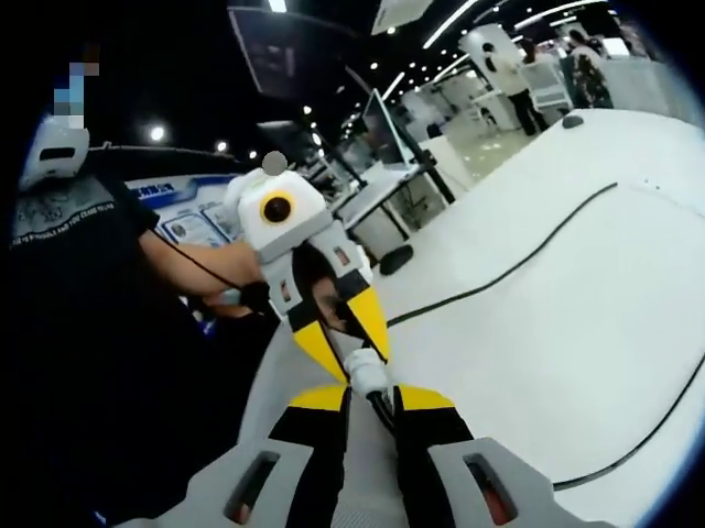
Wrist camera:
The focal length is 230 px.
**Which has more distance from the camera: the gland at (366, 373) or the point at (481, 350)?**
I think the point at (481, 350).

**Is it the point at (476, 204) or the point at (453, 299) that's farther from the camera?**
The point at (476, 204) lies farther out.

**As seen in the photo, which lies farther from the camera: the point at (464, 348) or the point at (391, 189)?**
Farther: the point at (391, 189)

